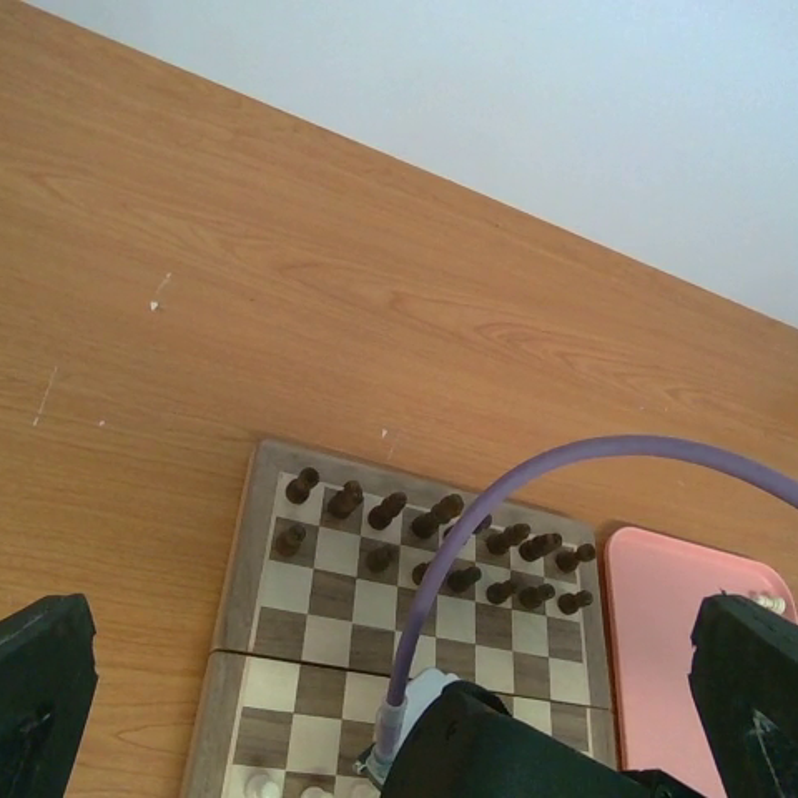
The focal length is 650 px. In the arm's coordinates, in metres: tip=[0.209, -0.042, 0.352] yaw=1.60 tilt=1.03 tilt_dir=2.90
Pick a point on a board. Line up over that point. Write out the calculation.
Board: pixel (308, 624)
Where the gripper would land: (150, 748)
Offset right in the picture: about 0.081 m
Offset up in the picture: about 0.072 m
Picture right, in the arm's axes = (cos(yaw), sin(yaw)) = (cos(1.60), sin(1.60)) = (-0.029, 1.000)
Picture up, in the arm's axes = (-sin(yaw), cos(yaw)) = (-1.000, -0.029)
Move = offset right * picture right + offset up * picture up = 0.081 * (-0.029, 1.000) + 0.072 * (-1.000, -0.029) = (-0.074, 0.079) m
Target = tip + move = (0.209, -0.042) + (-0.074, 0.079) = (0.135, 0.037) m
Distance to move = sqrt((-0.074)^2 + 0.079^2) = 0.108 m
Lined up before the move (within 0.02 m)? 0.108 >= 0.02, so no
